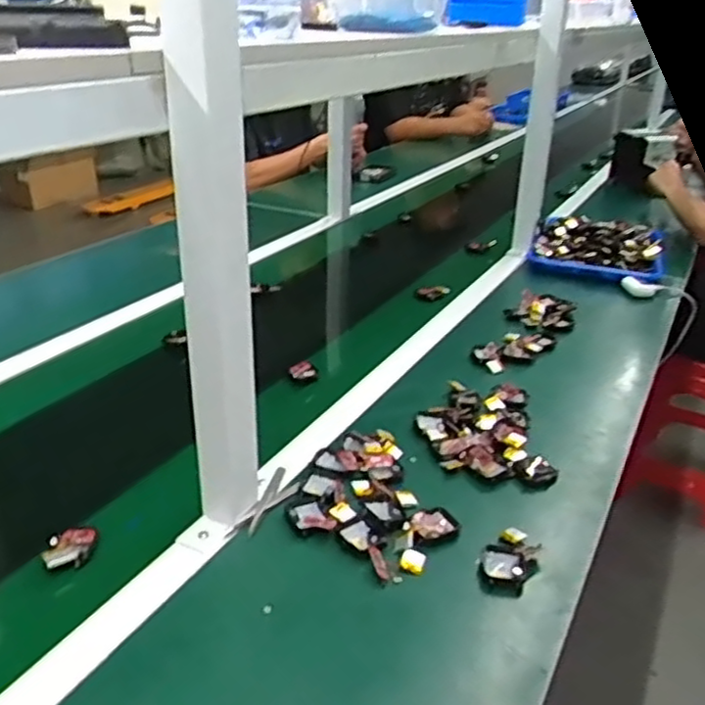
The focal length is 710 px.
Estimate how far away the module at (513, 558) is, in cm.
64.2
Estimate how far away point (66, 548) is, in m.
0.64
